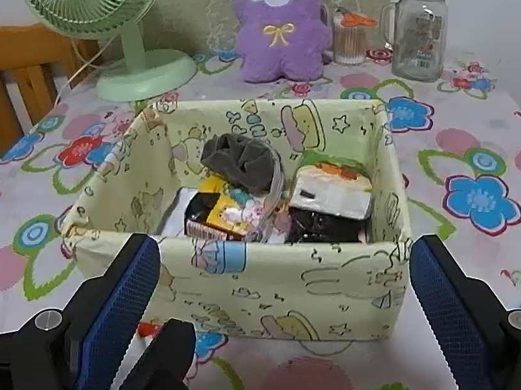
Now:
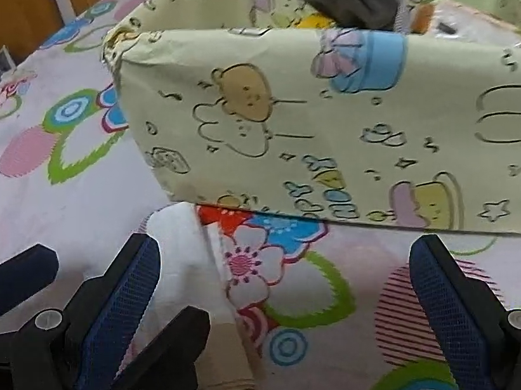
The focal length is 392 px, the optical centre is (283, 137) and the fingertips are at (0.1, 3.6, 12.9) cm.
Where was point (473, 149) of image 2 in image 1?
[308, 299]
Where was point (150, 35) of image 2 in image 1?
[92, 234]
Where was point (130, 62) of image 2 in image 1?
[81, 249]
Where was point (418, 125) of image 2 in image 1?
[266, 288]
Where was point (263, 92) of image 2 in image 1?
[165, 273]
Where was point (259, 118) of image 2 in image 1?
[166, 284]
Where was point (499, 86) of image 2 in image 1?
[314, 269]
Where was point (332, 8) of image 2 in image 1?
[224, 176]
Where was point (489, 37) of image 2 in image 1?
[341, 200]
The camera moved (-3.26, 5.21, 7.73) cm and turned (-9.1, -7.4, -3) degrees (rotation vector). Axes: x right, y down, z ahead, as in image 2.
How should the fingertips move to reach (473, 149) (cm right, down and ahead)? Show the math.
Match in image 1: (308, 299)
Lens distortion: too large to triangulate
Estimated depth ≈ 13.0 cm
Right of the camera ≈ 6.9 cm
Down from the camera ≈ 0.4 cm
From the fingertips = (right, down, depth) − fingertips = (6.9, 0.4, 13.0) − (0.1, 3.6, 12.9) = (6.8, -3.2, 0.1) cm
Would the fingertips close on that exact spot? no
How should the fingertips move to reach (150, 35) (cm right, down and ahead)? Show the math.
Match in image 1: (92, 234)
Lens distortion: too large to triangulate
Estimated depth ≈ 12.9 cm
Right of the camera ≈ -4.7 cm
Down from the camera ≈ -3.6 cm
From the fingertips = (right, down, depth) − fingertips = (-4.7, -3.6, 12.9) − (0.1, 3.6, 12.9) = (-4.8, -7.2, 0.0) cm
Would the fingertips close on that exact spot? no
